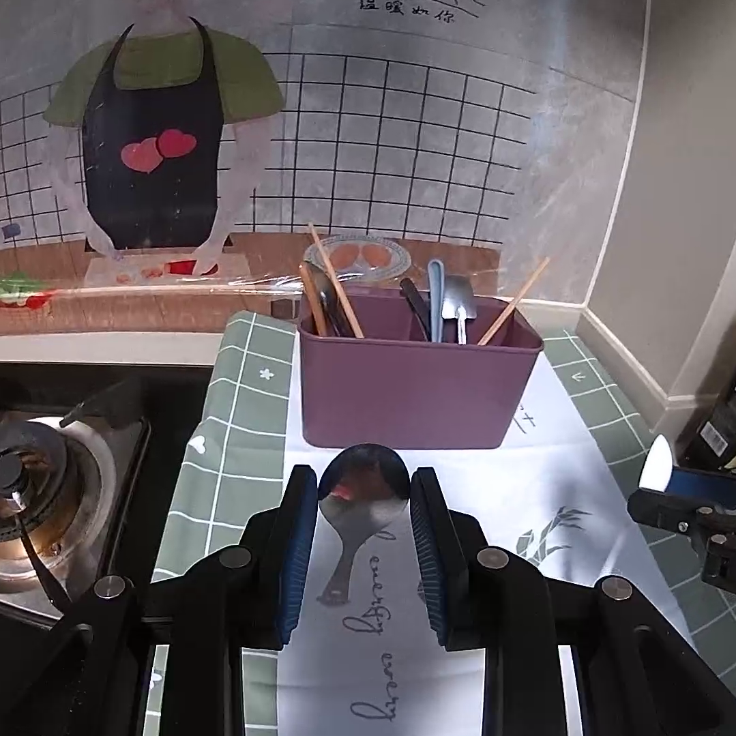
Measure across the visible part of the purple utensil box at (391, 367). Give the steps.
Physical span: about 17.9 cm
Opposite edges: (301, 365), (531, 372)
Span in the image = sqrt((531 - 301)^2 + (372 - 365)^2) = 230 px
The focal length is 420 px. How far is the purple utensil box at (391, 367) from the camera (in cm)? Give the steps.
Depth = focal length * physical span / span in the image = 420 * 17.9 / 230 = 32.7 cm
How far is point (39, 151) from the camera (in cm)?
32.3
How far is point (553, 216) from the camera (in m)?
0.443
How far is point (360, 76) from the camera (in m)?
0.339
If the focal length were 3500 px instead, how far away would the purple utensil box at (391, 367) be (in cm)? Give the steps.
Depth = focal length * physical span / span in the image = 3500 * 17.9 / 230 = 272.4 cm
